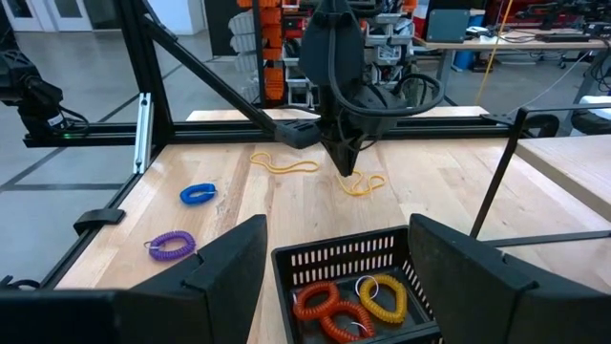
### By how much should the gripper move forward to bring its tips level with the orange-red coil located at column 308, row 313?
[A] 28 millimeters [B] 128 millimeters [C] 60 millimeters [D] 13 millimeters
[B] 128 millimeters

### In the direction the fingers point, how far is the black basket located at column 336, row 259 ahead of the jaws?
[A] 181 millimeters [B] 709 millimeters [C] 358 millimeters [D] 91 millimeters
[A] 181 millimeters

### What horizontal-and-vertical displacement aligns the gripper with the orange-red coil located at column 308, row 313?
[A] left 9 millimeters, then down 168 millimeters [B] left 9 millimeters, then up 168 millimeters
[A] left 9 millimeters, then down 168 millimeters

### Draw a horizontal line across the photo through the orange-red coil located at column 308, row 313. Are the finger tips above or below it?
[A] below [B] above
[B] above

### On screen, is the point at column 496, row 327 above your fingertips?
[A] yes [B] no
[B] no

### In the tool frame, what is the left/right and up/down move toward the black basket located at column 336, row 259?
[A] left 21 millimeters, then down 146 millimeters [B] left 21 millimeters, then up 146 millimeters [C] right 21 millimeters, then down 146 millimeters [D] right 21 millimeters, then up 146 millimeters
[C] right 21 millimeters, then down 146 millimeters

